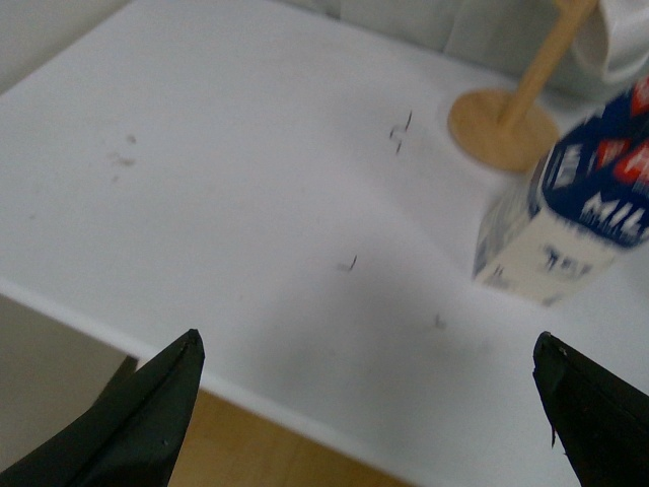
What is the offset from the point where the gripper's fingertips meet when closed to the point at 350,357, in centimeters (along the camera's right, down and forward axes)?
(1.1, 6.0, 20.5)

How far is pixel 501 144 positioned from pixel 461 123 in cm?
4.8

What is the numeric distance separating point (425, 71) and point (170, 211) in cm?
35.8

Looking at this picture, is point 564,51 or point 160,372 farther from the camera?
point 564,51

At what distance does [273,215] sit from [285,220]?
0.50 inches

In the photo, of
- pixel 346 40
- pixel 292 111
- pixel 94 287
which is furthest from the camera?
pixel 346 40

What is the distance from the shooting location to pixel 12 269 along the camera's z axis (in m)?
0.32

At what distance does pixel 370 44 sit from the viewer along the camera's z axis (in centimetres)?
52.9

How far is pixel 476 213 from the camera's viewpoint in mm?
397

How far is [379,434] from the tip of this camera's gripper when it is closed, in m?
0.21

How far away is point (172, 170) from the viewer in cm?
38.8

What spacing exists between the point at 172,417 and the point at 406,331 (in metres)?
0.26

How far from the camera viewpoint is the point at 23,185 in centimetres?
36.0

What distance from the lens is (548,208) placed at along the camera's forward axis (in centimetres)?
25.7

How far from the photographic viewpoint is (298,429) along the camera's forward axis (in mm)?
279

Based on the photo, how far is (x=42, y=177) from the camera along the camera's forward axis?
1.204 ft

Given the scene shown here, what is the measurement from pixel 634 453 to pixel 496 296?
29.5 cm

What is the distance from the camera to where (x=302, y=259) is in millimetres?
350

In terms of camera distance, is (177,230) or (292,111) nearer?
(177,230)

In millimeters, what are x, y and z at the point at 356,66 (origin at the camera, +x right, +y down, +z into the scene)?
(40, -228, 502)

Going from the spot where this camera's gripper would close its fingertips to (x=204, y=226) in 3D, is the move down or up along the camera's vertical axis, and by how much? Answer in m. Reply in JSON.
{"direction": "up", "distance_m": 0.042}

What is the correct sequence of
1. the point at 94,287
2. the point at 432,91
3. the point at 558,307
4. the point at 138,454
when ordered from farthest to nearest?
1. the point at 432,91
2. the point at 558,307
3. the point at 94,287
4. the point at 138,454

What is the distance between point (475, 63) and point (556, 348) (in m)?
0.52

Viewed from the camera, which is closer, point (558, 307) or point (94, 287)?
point (94, 287)

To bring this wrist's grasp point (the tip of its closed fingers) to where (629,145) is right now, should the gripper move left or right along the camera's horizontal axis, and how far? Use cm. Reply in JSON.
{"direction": "right", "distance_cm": 15.4}

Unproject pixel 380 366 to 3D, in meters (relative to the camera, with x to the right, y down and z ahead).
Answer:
(0.042, 0.088, 0.306)

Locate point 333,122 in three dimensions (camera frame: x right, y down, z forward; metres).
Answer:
(0.009, -0.140, 0.446)
